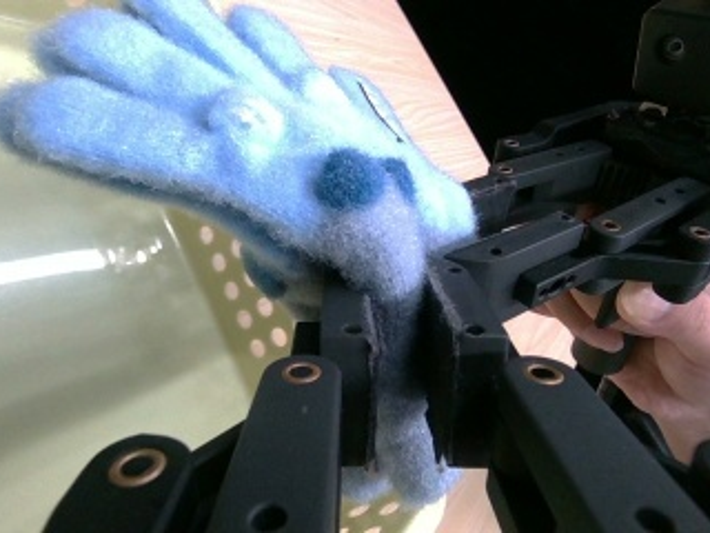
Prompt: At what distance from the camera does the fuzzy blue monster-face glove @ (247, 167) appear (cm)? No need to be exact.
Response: 8 cm

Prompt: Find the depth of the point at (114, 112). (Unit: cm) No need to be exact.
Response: 8 cm

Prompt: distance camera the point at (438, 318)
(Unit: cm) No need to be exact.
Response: 8 cm

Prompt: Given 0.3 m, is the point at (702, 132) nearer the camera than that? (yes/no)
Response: yes

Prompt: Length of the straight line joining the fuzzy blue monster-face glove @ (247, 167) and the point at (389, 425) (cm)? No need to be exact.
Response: 5 cm

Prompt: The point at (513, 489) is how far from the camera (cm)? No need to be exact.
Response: 7 cm

